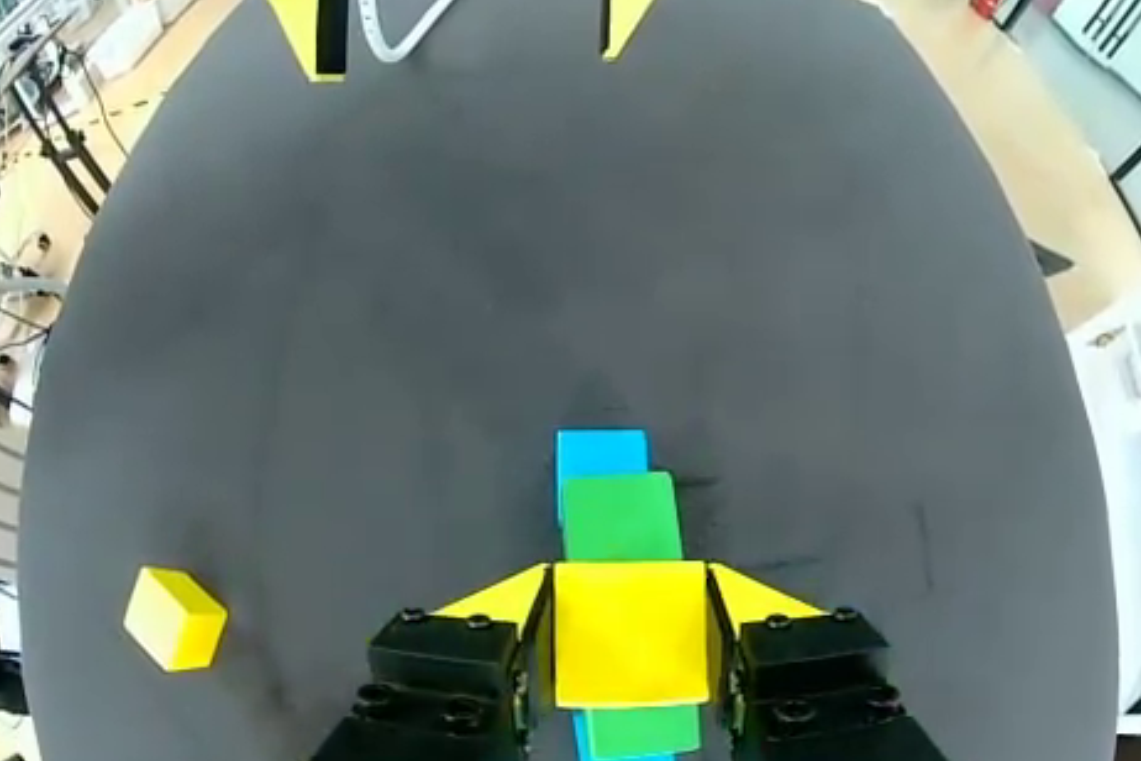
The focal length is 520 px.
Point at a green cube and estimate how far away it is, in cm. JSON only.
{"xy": [618, 512], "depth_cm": 13.2}
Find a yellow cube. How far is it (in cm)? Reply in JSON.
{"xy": [628, 616], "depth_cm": 11.2}
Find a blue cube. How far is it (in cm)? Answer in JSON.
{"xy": [586, 450], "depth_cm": 16.7}
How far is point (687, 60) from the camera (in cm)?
30.8
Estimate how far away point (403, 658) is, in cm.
7.0
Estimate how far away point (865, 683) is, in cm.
7.2
